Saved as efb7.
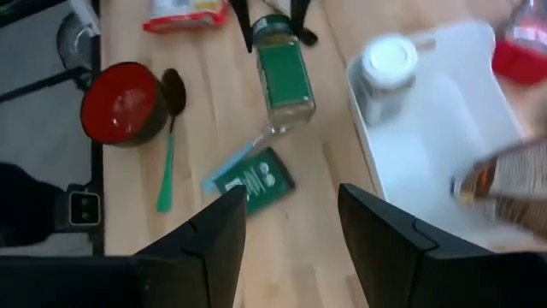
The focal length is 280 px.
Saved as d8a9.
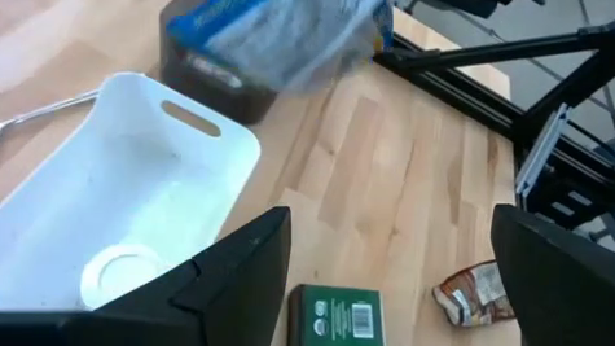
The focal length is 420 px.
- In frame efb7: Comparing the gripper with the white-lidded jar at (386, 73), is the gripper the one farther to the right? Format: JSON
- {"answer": false}
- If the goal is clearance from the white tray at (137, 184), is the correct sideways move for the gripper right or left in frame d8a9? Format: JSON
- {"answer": "right"}
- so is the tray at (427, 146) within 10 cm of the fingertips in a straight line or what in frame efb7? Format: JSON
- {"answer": false}
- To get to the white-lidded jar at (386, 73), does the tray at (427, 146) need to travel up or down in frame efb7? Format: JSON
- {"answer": "up"}
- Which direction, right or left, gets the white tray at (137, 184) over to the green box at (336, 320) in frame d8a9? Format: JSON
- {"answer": "right"}
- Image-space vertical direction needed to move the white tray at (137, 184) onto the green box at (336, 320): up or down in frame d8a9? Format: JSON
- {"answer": "down"}
